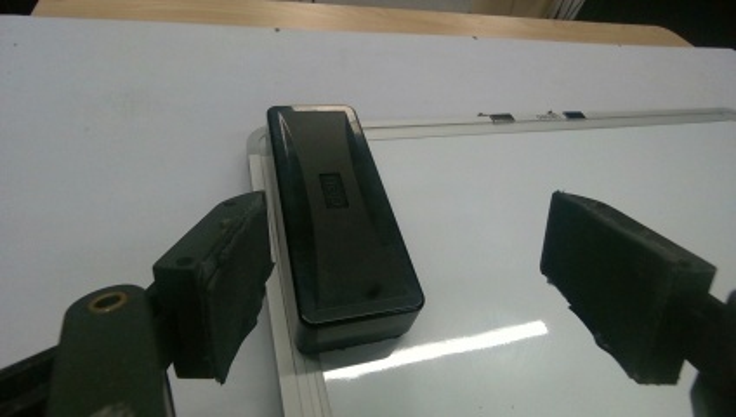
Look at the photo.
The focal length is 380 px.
1. The black whiteboard eraser near (339, 216) width, in inches? Format: JSON
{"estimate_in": 1.9}
